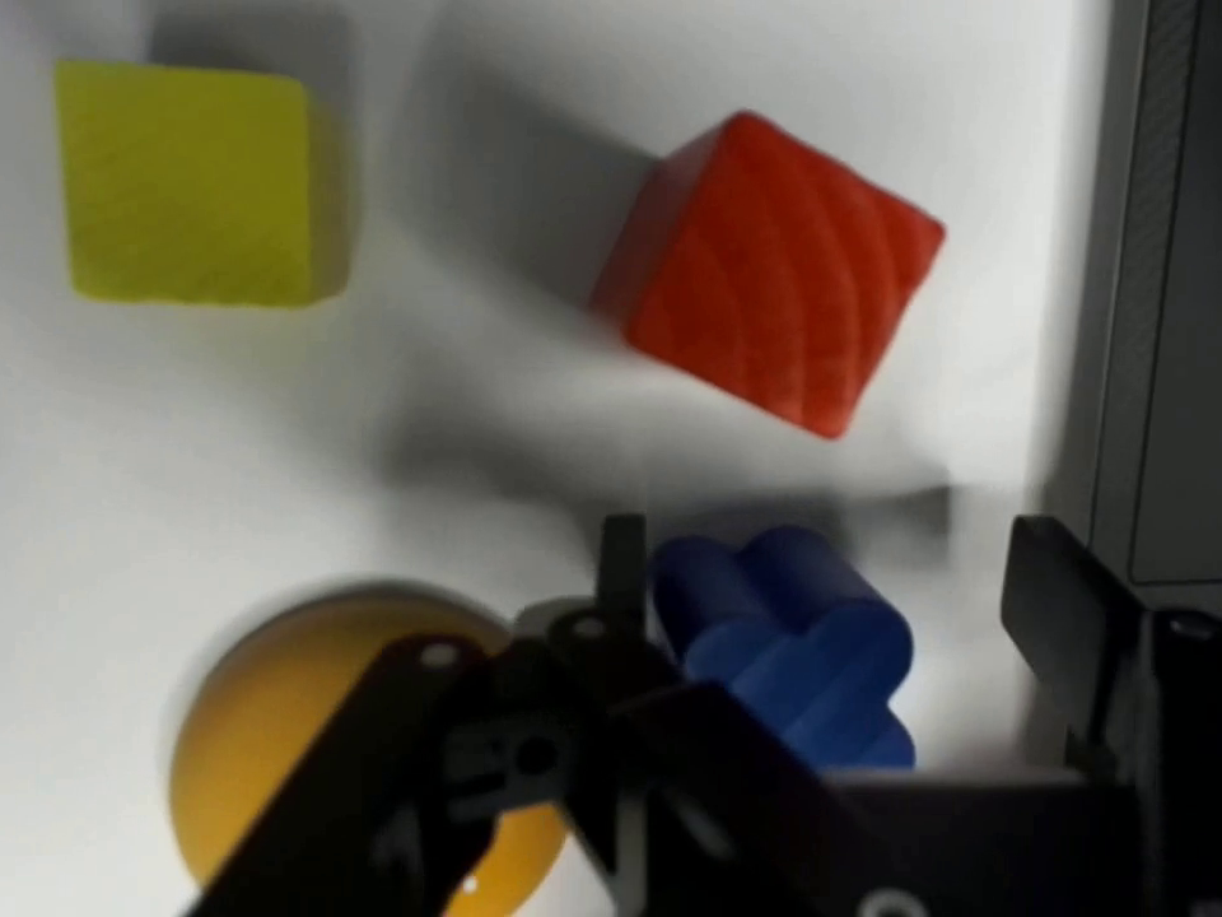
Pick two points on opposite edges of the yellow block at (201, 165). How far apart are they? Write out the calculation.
Physical span ≈ 2.9 cm
Opposite edges: (198, 301), (204, 70)
Span in pixels = √((204 - 198)² + (301 - 70)²) = 231 px
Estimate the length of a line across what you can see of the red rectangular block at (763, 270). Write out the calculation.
Physical span ≈ 2.8 cm
Opposite edges: (707, 380), (824, 155)
Span in pixels = √((824 - 707)² + (380 - 155)²) = 254 px
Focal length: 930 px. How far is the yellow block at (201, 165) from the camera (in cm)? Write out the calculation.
Depth = focal length · physical span / span in pixels = 930 · 2.9 / 231 = 11.7 cm
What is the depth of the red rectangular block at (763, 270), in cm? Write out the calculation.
Depth = focal length · physical span / span in pixels = 930 · 2.8 / 254 = 10.3 cm
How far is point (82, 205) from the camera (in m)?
0.117
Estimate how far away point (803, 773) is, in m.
0.088
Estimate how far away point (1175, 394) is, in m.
0.169
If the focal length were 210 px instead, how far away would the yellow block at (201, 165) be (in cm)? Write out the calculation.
Depth = focal length · physical span / span in pixels = 210 · 2.9 / 231 = 2.6 cm
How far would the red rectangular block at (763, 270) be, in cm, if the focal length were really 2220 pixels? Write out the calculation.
Depth = focal length · physical span / span in pixels = 2220 · 2.8 / 254 = 24.5 cm
